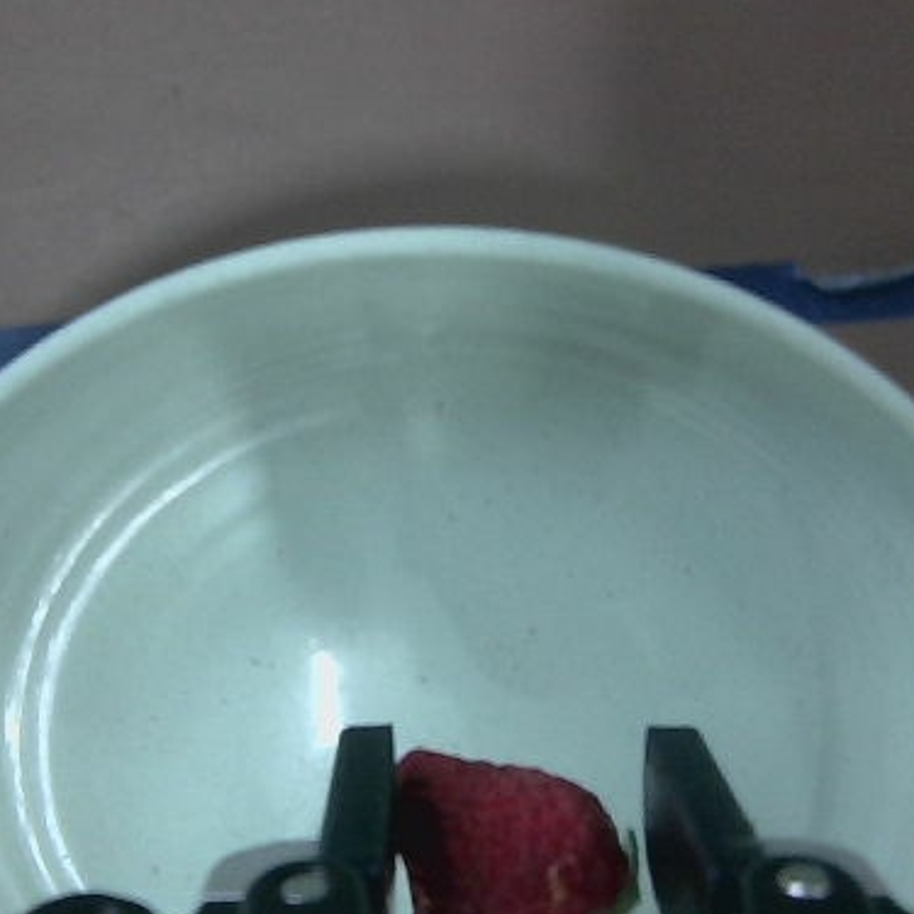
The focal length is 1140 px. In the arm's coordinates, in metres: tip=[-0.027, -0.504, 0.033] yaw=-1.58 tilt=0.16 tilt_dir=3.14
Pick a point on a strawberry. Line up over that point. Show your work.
Strawberry: pixel (510, 849)
Where the gripper would land: (523, 792)
Error right in the image ≈ -0.002 m
Error up in the image ≈ 0.004 m
Image right, in the arm's axes = (cos(yaw), sin(yaw)) = (cos(-1.58), sin(-1.58)) = (-0.009, -1.000)
Image up, in the arm's axes = (-sin(yaw), cos(yaw)) = (1.000, -0.009)
Move = error right · image right + error up · image up = -0.002 · (-0.009, -1.000) + 0.004 · (1.000, -0.009) = (0.004, 0.002) m
New position = tip + move = (-0.027, -0.504) + (0.004, 0.002) = (-0.023, -0.502) m
Length of the move = √(0.004² + 0.002²) = 0.004 m
Lined up before moving (within 0.02 m)? 0.004 < 0.02, so yes
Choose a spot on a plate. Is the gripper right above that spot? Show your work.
Plate: pixel (510, 495)
Where the gripper would land: (523, 792)
Error right in the image ≈ 0.000 m
Error up in the image ≈ 0.034 m
Image right, in the arm's axes = (cos(yaw), sin(yaw)) = (cos(-1.58), sin(-1.58)) = (-0.009, -1.000)
Image up, in the arm's axes = (-sin(yaw), cos(yaw)) = (1.000, -0.009)
Move = error right · image right + error up · image up = 0.000 · (-0.009, -1.000) + 0.034 · (1.000, -0.009) = (0.034, 0.000) m
New position = tip + move = (-0.027, -0.504) + (0.034, 0.000) = (0.007, -0.504) m
Length of the move = √(0.034² + 0.000²) = 0.034 m
Lined up (within 0.02 m)? 0.034 ≥ 0.02, so no
